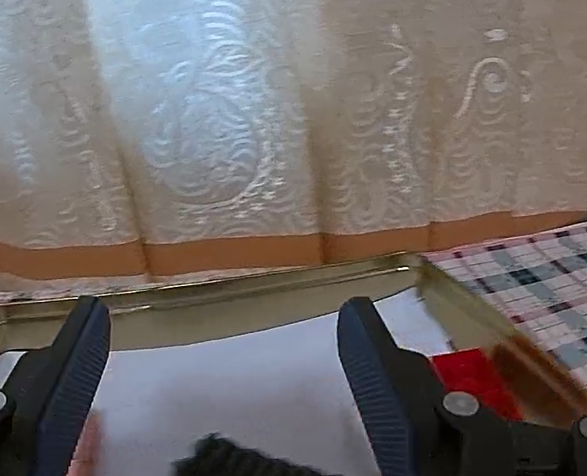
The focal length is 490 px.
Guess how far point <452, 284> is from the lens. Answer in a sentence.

Looking through the camera, point <452, 284> is about 28.7 centimeters away.

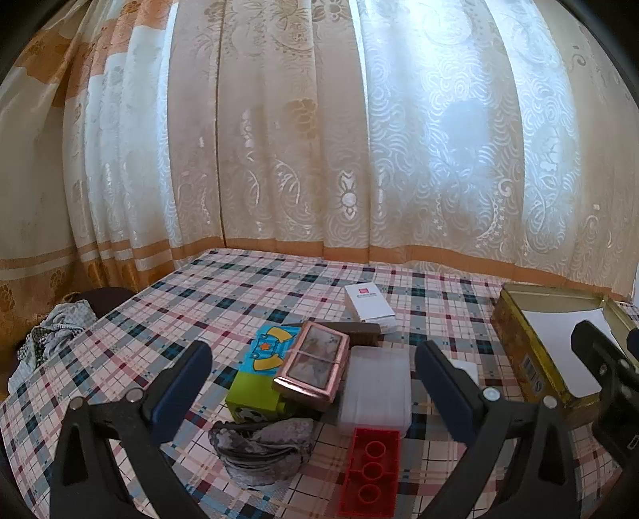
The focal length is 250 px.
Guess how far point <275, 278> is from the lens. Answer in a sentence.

Looking through the camera, point <275, 278> is about 39.1 centimeters away.

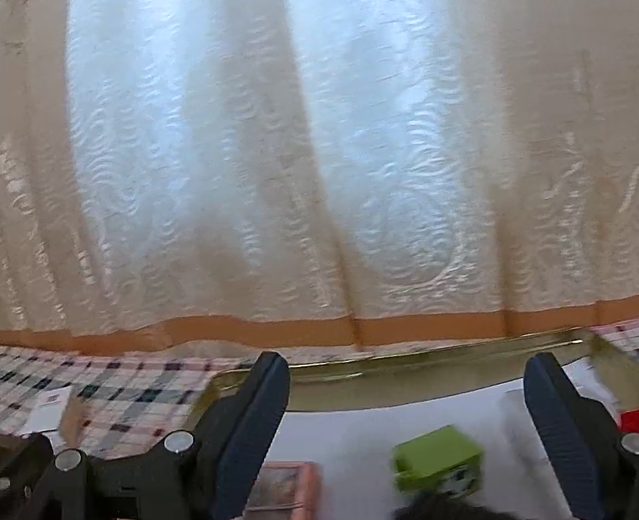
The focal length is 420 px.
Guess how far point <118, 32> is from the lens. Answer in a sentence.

Looking through the camera, point <118, 32> is about 36.4 centimeters away.

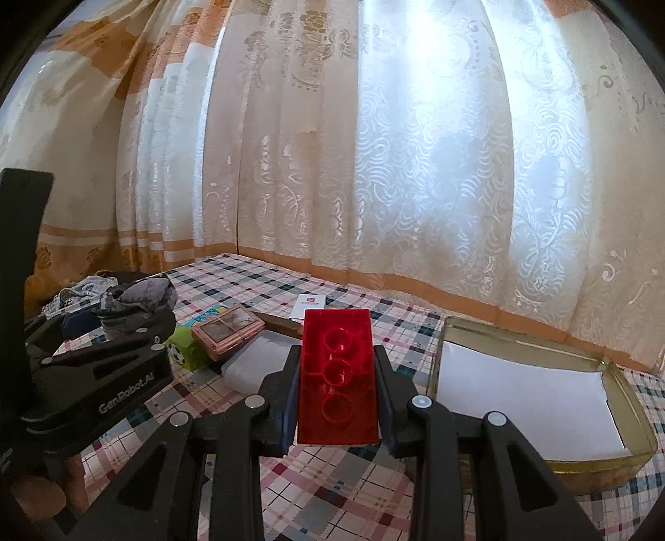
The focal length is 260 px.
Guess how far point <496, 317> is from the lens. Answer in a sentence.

Looking through the camera, point <496, 317> is about 37.5 centimeters away.

